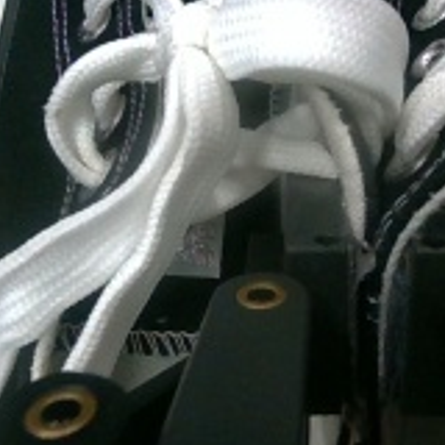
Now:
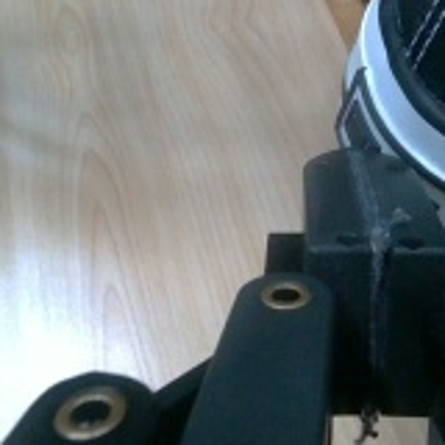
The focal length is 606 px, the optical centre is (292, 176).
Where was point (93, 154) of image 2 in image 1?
hidden
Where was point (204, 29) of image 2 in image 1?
hidden
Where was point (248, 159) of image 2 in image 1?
hidden
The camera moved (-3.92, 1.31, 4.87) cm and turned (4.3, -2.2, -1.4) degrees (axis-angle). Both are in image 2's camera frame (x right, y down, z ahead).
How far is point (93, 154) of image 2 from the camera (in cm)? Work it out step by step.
In image 1: hidden, so can't triangulate
Estimated depth ~ 36.0 cm
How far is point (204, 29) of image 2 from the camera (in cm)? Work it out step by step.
In image 1: hidden, so can't triangulate
Estimated depth ~ 41.7 cm
